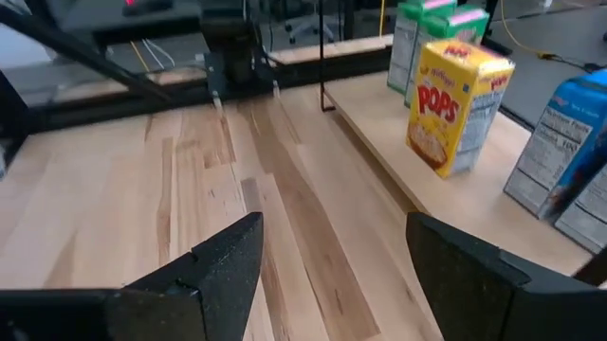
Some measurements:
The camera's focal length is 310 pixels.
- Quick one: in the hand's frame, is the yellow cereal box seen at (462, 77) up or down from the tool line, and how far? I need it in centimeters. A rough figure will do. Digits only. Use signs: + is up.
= 4
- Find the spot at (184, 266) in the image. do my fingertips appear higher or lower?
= higher
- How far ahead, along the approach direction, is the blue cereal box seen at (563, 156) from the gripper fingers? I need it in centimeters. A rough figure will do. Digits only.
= 14
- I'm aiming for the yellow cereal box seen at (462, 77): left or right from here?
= right
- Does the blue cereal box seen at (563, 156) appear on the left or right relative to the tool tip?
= right
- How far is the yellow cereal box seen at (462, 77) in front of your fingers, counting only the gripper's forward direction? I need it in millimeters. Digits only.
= 182
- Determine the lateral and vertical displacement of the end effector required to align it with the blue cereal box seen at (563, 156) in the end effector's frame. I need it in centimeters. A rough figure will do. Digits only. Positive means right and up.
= (19, -2)
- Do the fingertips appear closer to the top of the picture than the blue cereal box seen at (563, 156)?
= no
